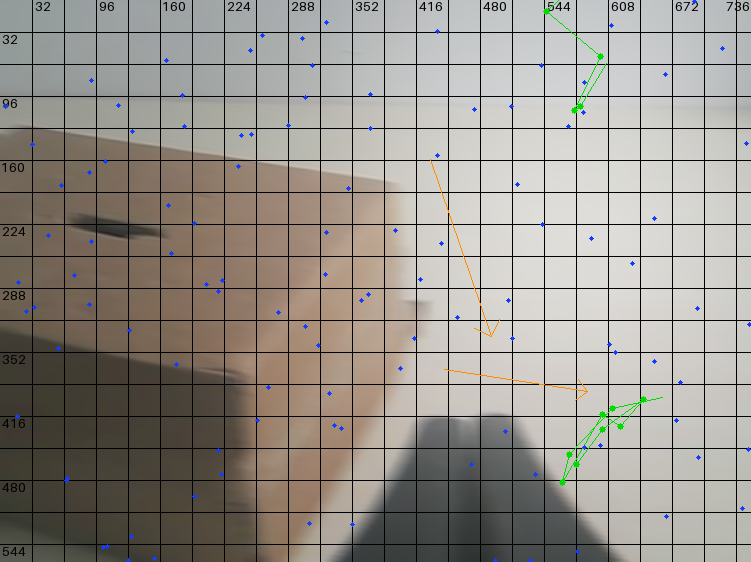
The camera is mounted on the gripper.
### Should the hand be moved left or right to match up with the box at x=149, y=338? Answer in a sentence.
The box at x=149, y=338 is positioned to the gripper's left.

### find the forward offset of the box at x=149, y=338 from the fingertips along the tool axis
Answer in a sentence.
To be level with the box at x=149, y=338, the gripper must still advance 138 mm.

